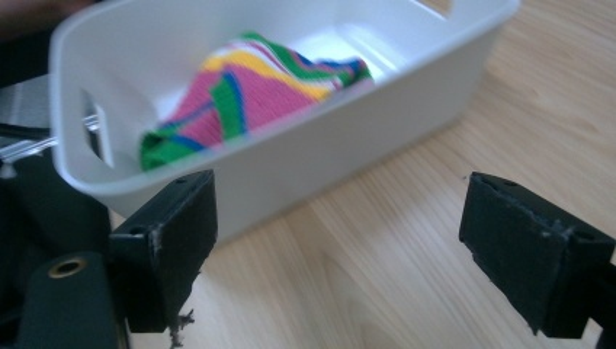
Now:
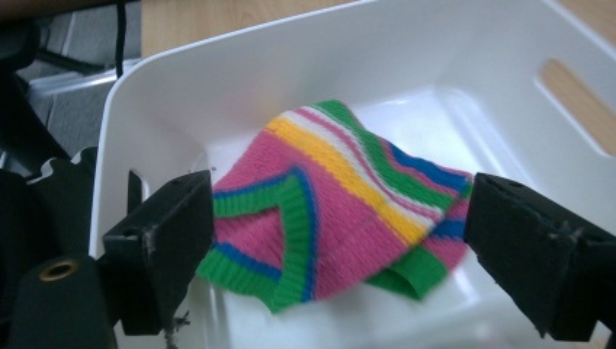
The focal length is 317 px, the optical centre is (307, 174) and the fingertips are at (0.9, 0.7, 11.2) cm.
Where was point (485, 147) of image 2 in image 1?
[379, 55]
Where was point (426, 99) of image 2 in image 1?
[329, 36]
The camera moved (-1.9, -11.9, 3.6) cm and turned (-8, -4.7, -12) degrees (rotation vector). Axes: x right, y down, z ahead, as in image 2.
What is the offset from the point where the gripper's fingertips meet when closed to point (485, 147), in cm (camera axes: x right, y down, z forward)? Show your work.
Match in image 1: (379, 55)
Lens distortion: small
Corrected for the turn = (379, 55) rotated by (8, 4.7, 12) degrees = (443, 20)
Disparity in y = 20 - 147 = -127 px
Pixels from centre = 20 - 174 = -154 px
Depth = (focal length * move down - pixels from centre * move ahead) / disparity = (317 * (-11.9) - (-154) * 3.6) / (-127) = (-3772.3 - (-554.4)) / (-127) = -3217.9 / (-127) = 25.3 cm
Right of the camera: about 14.3 cm
Down from the camera: about -2.1 cm
From the fingertips = (right, down, depth) - fingertips = (14.3, -2.1, 25.3) - (0.9, 0.7, 11.2) = (13.4, -2.8, 14.1) cm
Between the fingers? no
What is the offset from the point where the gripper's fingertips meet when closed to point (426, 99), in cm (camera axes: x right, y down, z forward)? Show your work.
Match in image 1: (329, 36)
Lens distortion: small
Corrected for the turn = (329, 36) rotated by (8, 4.7, 12) degrees = (394, -11)
Disparity in y = -11 - 99 = -110 px
Pixels from centre = -11 - 174 = -185 px
Depth = (focal length * move down - pixels from centre * move ahead) / disparity = (317 * (-11.9) - (-185) * 3.6) / (-110) = (-3772.3 - (-666)) / (-110) = -3106.3 / (-110) = 28.2 cm
Right of the camera = (x - centre x) * depth / focal length = (426 - 307) * 28.2 / 317 = 10.6 cm
Down from the camera = (y - centre y) * depth / focal length = (99 - 174) * 28.2 / 317 = -6.7 cm
From the fingertips = (right, down, depth) - fingertips = (10.6, -6.7, 28.2) - (0.9, 0.7, 11.2) = (9.7, -7.4, 17.0) cm
Between the fingers? no
